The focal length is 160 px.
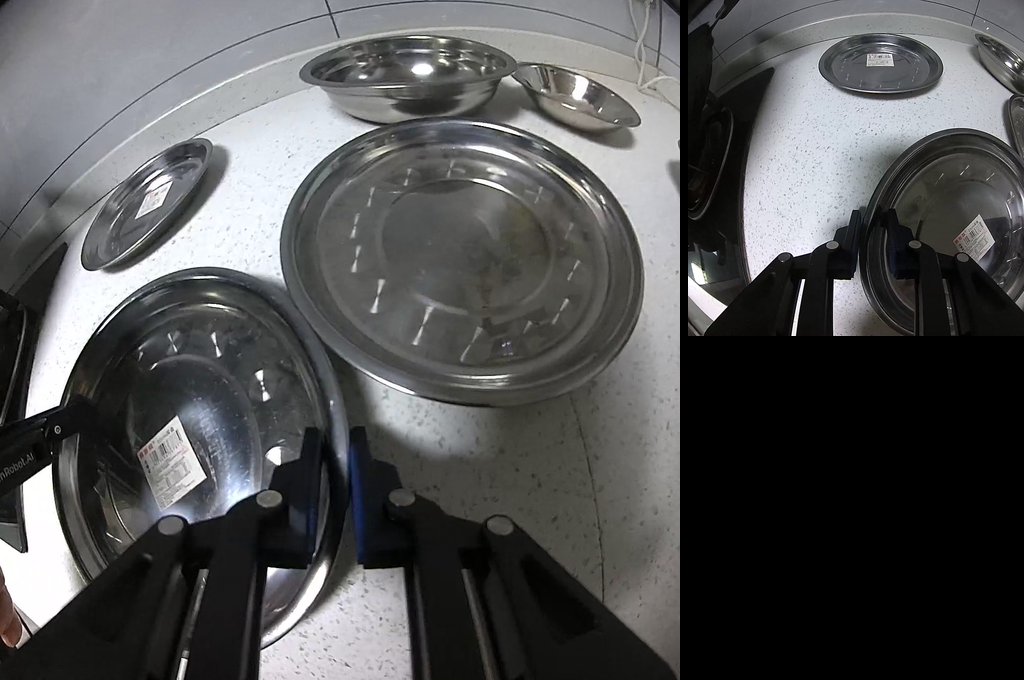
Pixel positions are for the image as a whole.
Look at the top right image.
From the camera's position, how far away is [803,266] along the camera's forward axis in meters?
0.067

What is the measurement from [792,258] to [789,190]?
0.110m

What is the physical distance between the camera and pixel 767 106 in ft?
0.720

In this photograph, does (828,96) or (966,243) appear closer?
(966,243)

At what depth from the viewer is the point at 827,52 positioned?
21.6 cm

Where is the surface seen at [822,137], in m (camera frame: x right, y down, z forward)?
(-0.041, -0.036, 0.186)

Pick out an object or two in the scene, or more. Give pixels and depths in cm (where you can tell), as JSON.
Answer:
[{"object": "barcode sticker", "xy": [974, 239], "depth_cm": 11.7}, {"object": "large steel bowl", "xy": [1008, 65]}, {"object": "small stickered plate", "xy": [880, 62], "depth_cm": 22.0}]

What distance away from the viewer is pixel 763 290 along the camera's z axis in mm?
46

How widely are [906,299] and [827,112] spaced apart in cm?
22.2

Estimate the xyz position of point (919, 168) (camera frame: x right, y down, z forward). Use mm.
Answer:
(55, 1, 132)

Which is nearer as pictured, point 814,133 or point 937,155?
point 937,155

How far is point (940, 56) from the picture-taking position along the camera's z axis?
0.222m

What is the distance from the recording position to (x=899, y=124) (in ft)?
0.587

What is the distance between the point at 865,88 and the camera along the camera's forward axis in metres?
0.184

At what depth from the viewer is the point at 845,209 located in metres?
0.154

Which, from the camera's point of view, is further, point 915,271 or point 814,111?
point 814,111

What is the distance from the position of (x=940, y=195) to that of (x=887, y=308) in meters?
0.111

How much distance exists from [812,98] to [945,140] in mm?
183
